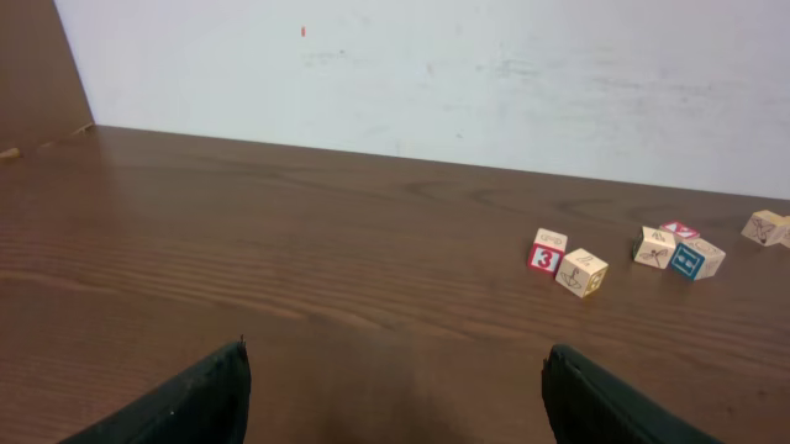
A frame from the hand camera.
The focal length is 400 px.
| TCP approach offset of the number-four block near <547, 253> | 26.5 centimetres. |
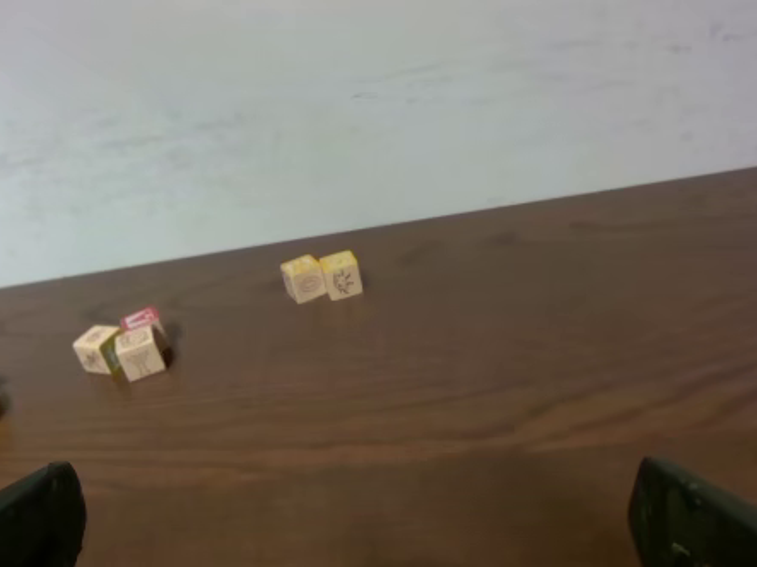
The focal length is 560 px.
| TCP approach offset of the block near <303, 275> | 38.5 centimetres. |
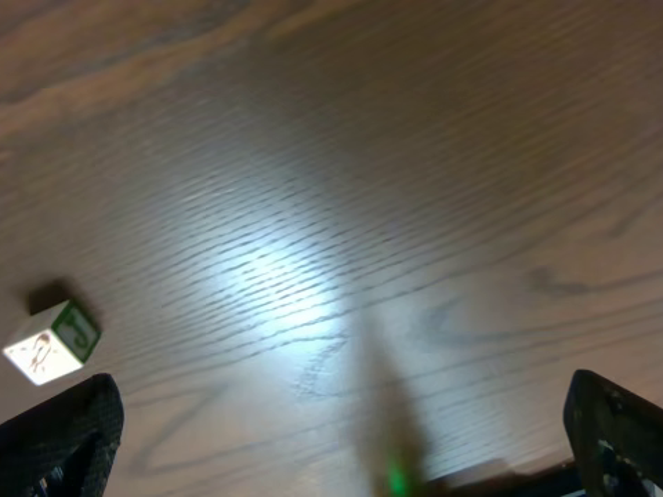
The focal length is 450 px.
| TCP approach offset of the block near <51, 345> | 12.2 centimetres. |
